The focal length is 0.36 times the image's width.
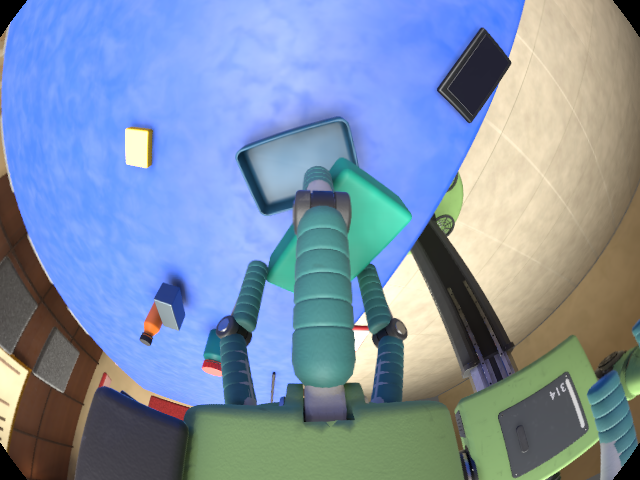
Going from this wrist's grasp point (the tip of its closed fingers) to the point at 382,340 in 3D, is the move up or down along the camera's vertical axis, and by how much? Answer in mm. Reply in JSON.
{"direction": "down", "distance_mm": 45}

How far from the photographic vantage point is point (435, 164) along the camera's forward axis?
0.270 metres

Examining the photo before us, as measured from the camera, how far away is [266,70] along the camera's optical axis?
0.199 metres

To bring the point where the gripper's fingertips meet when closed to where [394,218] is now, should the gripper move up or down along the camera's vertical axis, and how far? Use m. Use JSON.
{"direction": "up", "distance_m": 0.019}

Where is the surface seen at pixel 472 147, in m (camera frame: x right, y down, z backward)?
(0.792, -0.480, -0.933)

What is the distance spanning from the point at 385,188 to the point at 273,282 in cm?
9.1

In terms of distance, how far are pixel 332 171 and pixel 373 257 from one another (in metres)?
0.056

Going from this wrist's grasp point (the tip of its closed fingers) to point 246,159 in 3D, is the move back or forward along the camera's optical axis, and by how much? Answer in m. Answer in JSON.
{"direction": "forward", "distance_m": 0.125}

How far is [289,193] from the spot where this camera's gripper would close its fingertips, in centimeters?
17.7

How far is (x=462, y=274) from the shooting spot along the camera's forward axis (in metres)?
0.633

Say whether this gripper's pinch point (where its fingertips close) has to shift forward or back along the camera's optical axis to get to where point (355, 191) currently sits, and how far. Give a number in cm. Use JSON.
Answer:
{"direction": "back", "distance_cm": 2.2}

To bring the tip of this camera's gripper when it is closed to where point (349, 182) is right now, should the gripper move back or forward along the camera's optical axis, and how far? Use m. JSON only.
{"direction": "back", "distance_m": 0.025}

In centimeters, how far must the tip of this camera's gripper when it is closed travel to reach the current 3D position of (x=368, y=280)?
3.8

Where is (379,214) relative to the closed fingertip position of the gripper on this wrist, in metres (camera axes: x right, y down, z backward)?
(0.035, -0.021, 0.014)

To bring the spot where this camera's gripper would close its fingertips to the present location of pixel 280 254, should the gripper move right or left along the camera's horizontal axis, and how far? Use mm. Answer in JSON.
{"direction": "left", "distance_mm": 20}

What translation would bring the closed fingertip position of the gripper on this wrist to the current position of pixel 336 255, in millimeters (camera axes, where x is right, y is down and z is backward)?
(7, -4, 79)

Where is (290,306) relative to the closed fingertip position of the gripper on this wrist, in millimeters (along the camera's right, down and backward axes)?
(-55, 124, -305)

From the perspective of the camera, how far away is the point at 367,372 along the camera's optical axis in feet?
8.363

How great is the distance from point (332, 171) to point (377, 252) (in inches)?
2.11

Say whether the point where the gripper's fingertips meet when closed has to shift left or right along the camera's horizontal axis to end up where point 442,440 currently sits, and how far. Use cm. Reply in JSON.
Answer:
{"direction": "right", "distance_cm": 2.9}
